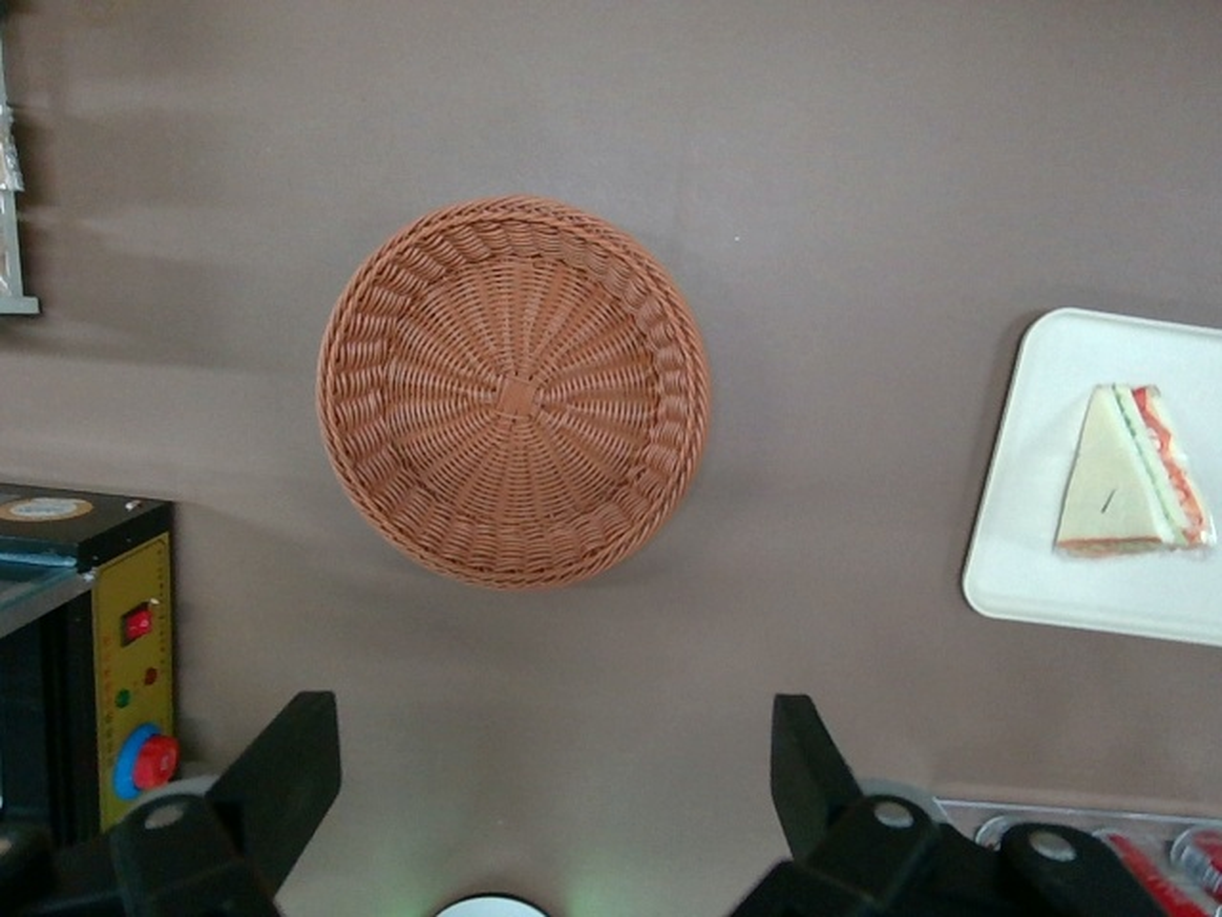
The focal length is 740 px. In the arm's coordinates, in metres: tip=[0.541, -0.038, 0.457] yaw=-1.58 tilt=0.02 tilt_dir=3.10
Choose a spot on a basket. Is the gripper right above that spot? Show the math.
Basket: pixel (516, 367)
Spot straight below the gripper: (598, 433)
Gap right in the image: about -0.063 m
Gap up in the image: about 0.053 m
Image right, in the arm's axes = (cos(yaw), sin(yaw)) = (cos(-1.58), sin(-1.58)) = (-0.009, -1.000)
Image up, in the arm's axes = (-sin(yaw), cos(yaw)) = (1.000, -0.009)
Move = gap right * image right + gap up * image up = -0.063 * (-0.009, -1.000) + 0.053 * (1.000, -0.009) = (0.054, 0.063) m
Goal = tip + move = (0.541, -0.038) + (0.054, 0.063) = (0.595, 0.025) m
Length of the move = sqrt(0.054^2 + 0.063^2) = 0.083 m
Lined up (within 0.02 m)? 0.083 >= 0.02, so no
